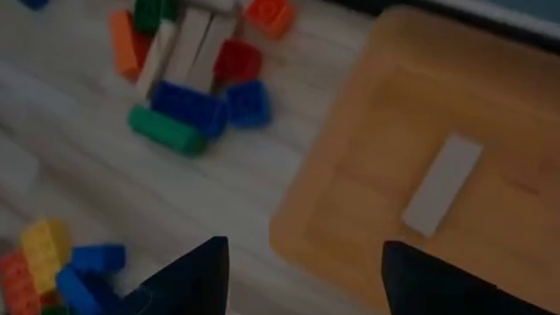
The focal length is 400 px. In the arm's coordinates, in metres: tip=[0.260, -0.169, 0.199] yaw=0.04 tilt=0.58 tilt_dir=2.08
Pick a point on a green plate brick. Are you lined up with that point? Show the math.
Green plate brick: at (169, 133)
Spot straight below the gripper: (365, 248)
Error right in the picture ≈ -0.155 m
Error up in the picture ≈ 0.096 m
Picture right, in the arm's axes = (cos(yaw), sin(yaw)) = (cos(0.04), sin(0.04)) = (0.999, 0.040)
Picture up, in the arm's axes = (-sin(yaw), cos(yaw)) = (-0.040, 0.999)
Move = error right × picture right + error up × picture up = -0.155 × (0.999, 0.040) + 0.096 × (-0.040, 0.999) = (-0.159, 0.090) m
Target = tip + move = (0.260, -0.169) + (-0.159, 0.090) = (0.101, -0.079) m
Distance to move = √((-0.159)² + 0.090²) = 0.183 m
Lined up (within 0.02 m)? 0.183 ≥ 0.02, so no
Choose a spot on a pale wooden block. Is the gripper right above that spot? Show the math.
Pale wooden block: at (454, 163)
Spot straight below the gripper: (365, 248)
Error right in the picture ≈ 0.067 m
Error up in the picture ≈ 0.061 m
Picture right, in the arm's axes = (cos(yaw), sin(yaw)) = (cos(0.04), sin(0.04)) = (0.999, 0.040)
Picture up, in the arm's axes = (-sin(yaw), cos(yaw)) = (-0.040, 0.999)
Move = error right × picture right + error up × picture up = 0.067 × (0.999, 0.040) + 0.061 × (-0.040, 0.999) = (0.064, 0.064) m
Target = tip + move = (0.260, -0.169) + (0.064, 0.064) = (0.324, -0.105) m
Distance to move = √(0.064² + 0.064²) = 0.091 m
Lined up (within 0.02 m)? 0.091 ≥ 0.02, so no
